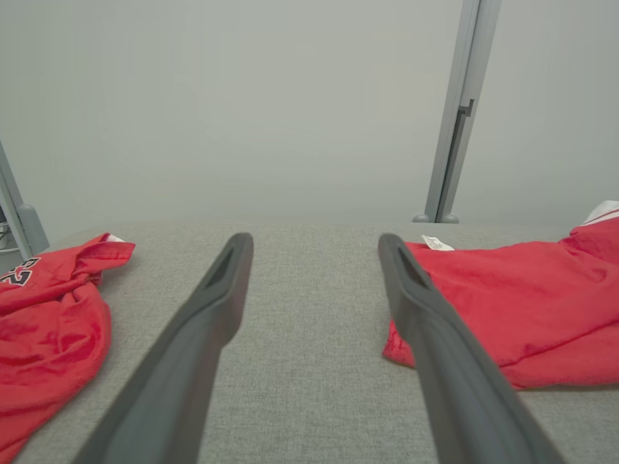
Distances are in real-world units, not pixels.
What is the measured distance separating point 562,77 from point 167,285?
0.791 metres

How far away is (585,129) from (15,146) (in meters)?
1.282

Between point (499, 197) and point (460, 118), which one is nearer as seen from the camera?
point (460, 118)

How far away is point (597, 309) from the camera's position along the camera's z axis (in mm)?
258

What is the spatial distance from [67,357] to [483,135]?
2.505 feet

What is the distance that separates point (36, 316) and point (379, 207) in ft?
2.133

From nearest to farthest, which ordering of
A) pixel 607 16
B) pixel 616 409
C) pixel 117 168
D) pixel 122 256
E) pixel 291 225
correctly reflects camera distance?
pixel 616 409, pixel 122 256, pixel 291 225, pixel 607 16, pixel 117 168

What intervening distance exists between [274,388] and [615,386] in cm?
24.8

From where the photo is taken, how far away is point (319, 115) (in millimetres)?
684

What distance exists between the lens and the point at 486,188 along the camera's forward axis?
73.9 centimetres

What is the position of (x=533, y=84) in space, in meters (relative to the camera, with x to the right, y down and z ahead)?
(0.451, -0.297, 0.622)

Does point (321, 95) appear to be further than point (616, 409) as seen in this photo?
Yes

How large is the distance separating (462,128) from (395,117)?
0.149 meters

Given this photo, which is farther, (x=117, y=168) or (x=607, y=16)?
(x=117, y=168)

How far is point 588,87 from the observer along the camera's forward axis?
2.008ft

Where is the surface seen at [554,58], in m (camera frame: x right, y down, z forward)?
(0.478, -0.341, 0.594)

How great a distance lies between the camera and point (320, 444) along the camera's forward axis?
0.204m

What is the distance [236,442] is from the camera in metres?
0.207

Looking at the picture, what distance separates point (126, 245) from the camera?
1.201ft

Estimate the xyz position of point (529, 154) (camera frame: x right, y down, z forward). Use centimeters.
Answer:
(48.5, -17.1, 69.1)

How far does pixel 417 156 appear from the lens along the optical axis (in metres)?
0.711

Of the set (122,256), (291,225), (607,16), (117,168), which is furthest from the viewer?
(117,168)

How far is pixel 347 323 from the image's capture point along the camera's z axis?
286 mm
